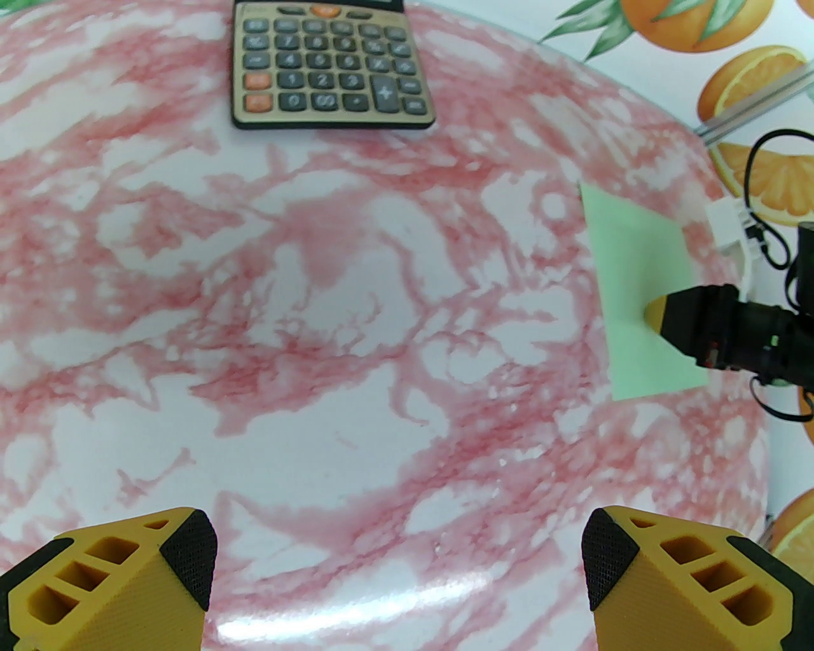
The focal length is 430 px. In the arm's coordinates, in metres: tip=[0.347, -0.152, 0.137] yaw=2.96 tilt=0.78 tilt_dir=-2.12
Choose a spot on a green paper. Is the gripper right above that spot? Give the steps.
Green paper: pixel (643, 260)
Going straight down, the gripper lands at: (287, 473)
Offset right in the picture ≈ 0.324 m
Offset up in the picture ≈ 0.172 m
Picture right, in the arm's axes = (cos(yaw), sin(yaw)) = (cos(2.96), sin(2.96)) = (-0.984, 0.181)
Picture up, in the arm's axes = (-sin(yaw), cos(yaw)) = (-0.181, -0.984)
Move = offset right × picture right + offset up × picture up = 0.324 × (-0.984, 0.181) + 0.172 × (-0.181, -0.984) = (-0.350, -0.111) m
New position = tip + move = (0.347, -0.152) + (-0.350, -0.111) = (-0.003, -0.263) m
Length of the move = √((-0.350)² + (-0.111)²) = 0.367 m
Lined up (within 0.02 m)? 0.367 ≥ 0.02, so no
